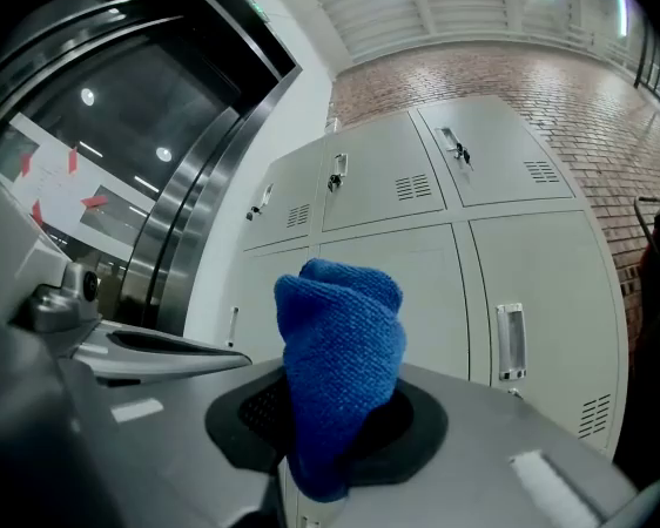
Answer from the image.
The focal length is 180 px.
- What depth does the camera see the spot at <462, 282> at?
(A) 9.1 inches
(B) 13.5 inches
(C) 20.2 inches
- A
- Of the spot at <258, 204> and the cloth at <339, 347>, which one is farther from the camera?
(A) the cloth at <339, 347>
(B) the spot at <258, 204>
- B
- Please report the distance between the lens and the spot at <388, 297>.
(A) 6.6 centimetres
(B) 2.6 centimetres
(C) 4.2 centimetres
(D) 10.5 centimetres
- A
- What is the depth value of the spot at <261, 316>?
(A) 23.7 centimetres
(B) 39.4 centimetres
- B
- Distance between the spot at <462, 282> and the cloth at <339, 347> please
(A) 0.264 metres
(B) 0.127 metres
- A
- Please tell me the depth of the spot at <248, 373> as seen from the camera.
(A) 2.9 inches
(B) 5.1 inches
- A
